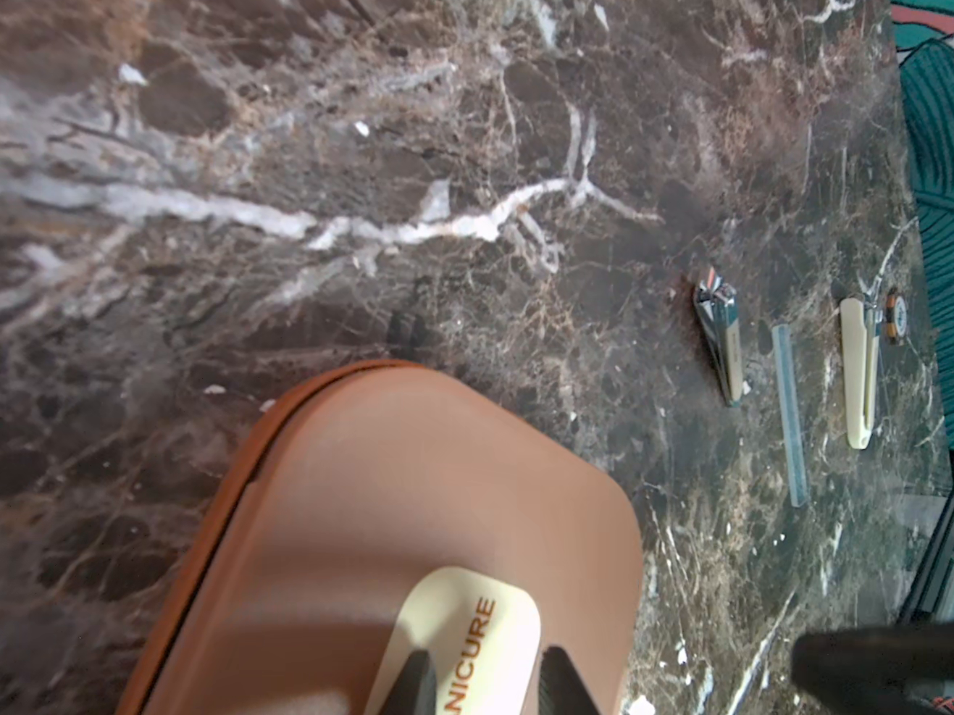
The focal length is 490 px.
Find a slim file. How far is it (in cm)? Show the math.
Position in the image: (787, 412)
Edge pixels: (780, 323), (800, 507)
Size in the image = √((800 - 780)² + (507 - 323)²) = 185 px
True size ≈ 9.3 cm
Distance from the camera = focal length · true size / size in the image = 490 · 9.3 / 185 = 24.6 cm
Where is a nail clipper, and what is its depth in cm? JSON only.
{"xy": [722, 337], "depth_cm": 20.3}
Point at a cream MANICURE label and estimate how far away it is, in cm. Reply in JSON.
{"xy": [477, 654], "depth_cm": 10.5}
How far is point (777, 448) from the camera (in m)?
0.25
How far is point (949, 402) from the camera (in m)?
0.49
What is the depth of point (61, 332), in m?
0.09
